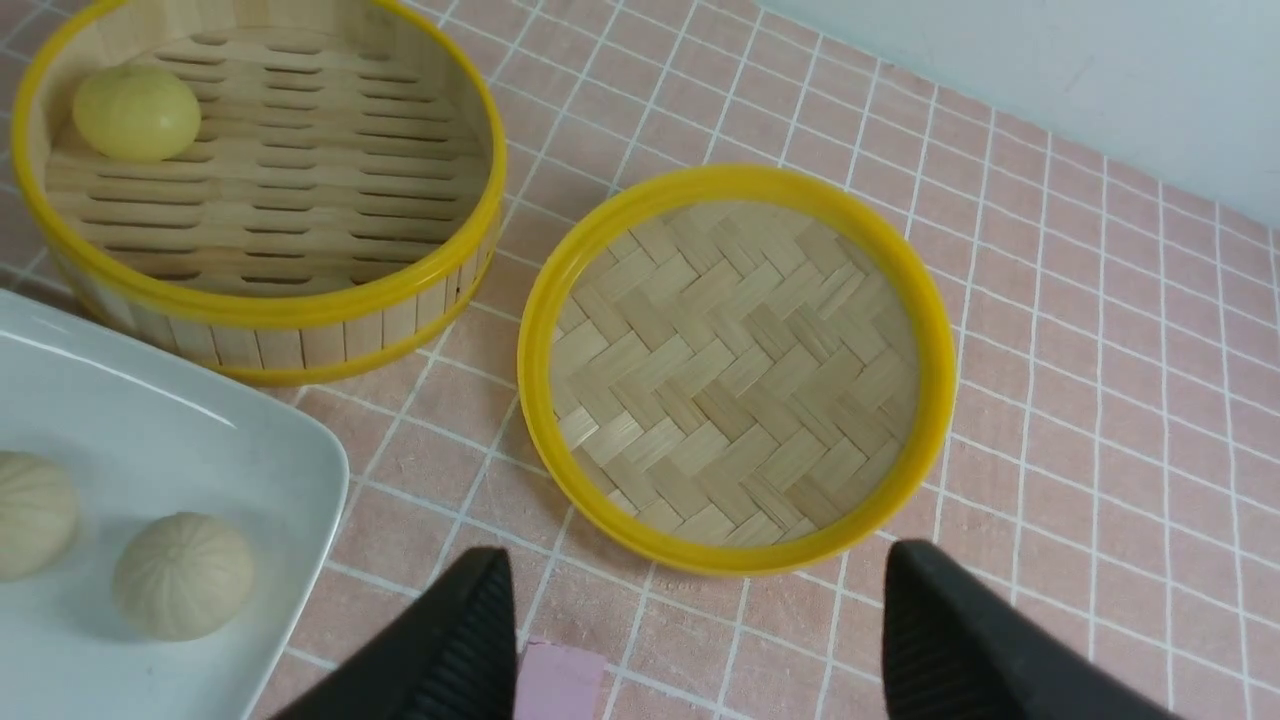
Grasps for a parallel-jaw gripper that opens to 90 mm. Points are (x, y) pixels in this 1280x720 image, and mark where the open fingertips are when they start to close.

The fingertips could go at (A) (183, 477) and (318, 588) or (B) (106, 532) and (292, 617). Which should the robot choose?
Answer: B

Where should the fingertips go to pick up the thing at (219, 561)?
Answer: [[100, 636], [275, 538]]

